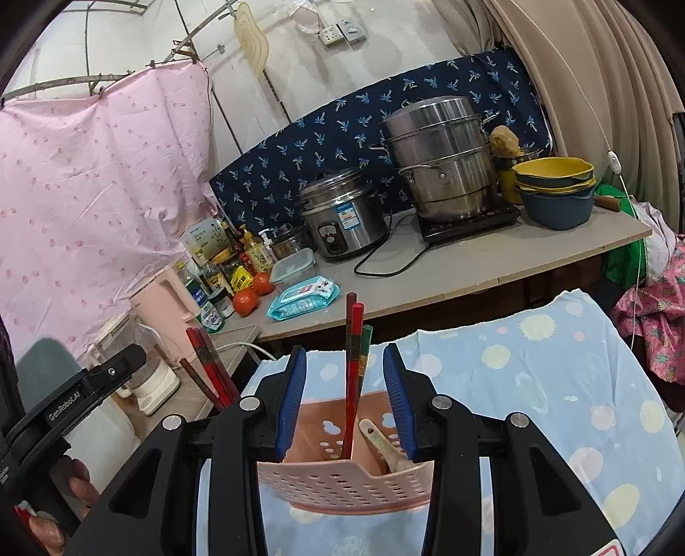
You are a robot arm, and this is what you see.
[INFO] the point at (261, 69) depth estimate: 83.0 centimetres.
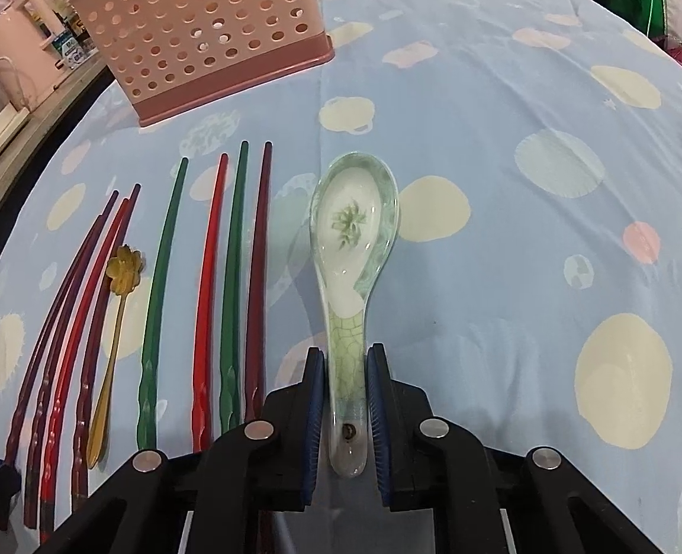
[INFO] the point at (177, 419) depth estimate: 13.1 centimetres.
